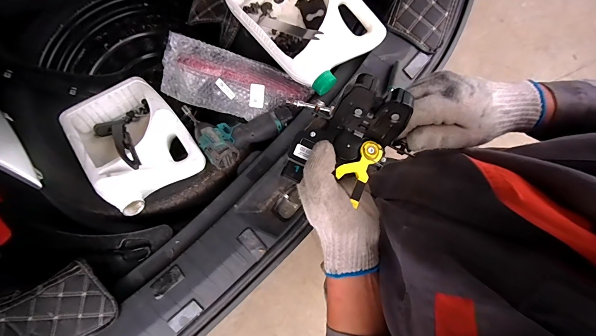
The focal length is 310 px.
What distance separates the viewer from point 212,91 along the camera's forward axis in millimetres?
670

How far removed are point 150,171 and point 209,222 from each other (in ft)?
0.50

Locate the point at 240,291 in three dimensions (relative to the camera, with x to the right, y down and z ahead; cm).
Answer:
(-10.6, 22.9, 56.6)

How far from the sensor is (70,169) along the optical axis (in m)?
0.71

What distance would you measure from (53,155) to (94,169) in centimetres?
21.0

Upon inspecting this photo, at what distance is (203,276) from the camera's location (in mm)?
557

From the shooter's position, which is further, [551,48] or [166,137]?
[551,48]

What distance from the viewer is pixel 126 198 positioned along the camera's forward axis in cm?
59.3

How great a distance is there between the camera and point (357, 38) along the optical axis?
2.050 feet

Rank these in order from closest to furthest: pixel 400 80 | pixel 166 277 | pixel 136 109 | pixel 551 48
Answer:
1. pixel 166 277
2. pixel 400 80
3. pixel 136 109
4. pixel 551 48

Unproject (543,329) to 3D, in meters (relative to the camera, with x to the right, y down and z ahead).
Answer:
(0.126, 0.083, 0.157)

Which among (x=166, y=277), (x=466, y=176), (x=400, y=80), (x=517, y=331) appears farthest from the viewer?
(x=400, y=80)

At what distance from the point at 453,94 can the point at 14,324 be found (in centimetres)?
68.5

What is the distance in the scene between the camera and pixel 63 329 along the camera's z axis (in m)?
0.52

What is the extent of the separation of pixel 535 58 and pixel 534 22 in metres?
0.20

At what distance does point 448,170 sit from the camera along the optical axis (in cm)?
31.4

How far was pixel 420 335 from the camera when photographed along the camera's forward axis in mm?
223

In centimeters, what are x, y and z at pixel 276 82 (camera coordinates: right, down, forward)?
(-4.8, -19.4, 69.2)

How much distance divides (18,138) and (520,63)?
1.89m

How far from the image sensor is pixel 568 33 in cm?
149.3

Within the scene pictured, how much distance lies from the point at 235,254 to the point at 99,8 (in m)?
0.71

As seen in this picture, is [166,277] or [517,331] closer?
[517,331]

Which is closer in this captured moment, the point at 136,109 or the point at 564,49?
the point at 136,109
